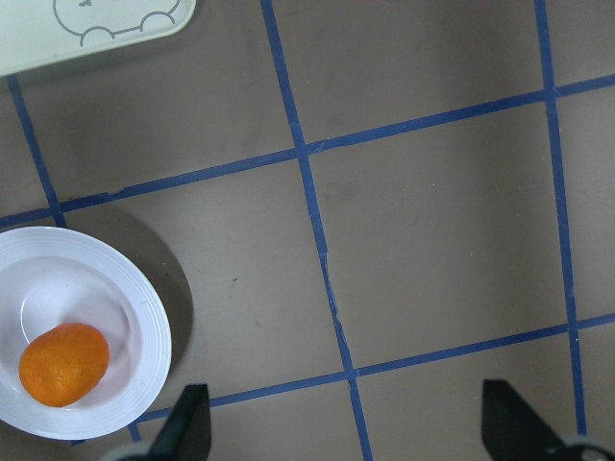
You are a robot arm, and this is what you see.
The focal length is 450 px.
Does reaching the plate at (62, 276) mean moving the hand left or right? Left.
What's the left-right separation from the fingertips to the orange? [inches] 9.1 inches left.
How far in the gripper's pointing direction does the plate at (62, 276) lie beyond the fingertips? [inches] 11.0 inches.
